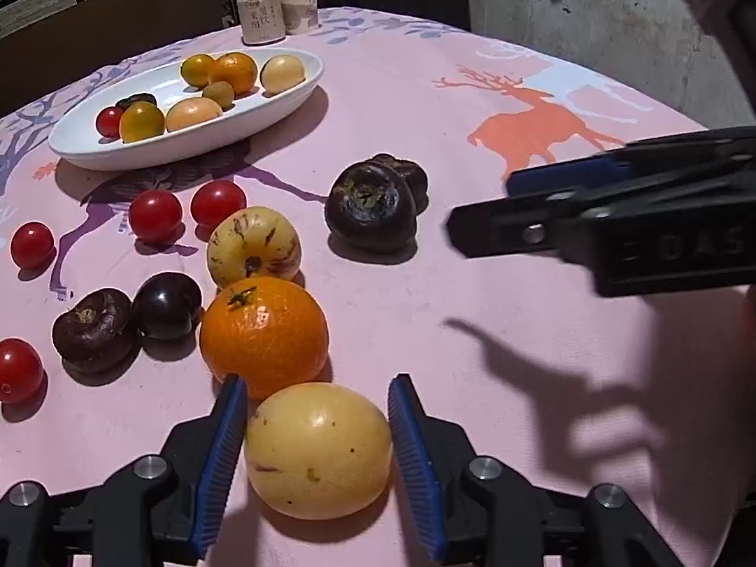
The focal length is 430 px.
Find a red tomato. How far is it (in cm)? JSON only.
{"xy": [13, 368], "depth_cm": 15.0}
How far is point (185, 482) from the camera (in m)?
0.07
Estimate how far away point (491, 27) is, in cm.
151.4
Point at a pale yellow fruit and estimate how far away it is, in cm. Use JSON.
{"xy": [316, 440], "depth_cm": 10.4}
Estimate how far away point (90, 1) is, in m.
1.03
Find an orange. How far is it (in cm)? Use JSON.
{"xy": [261, 330], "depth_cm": 13.8}
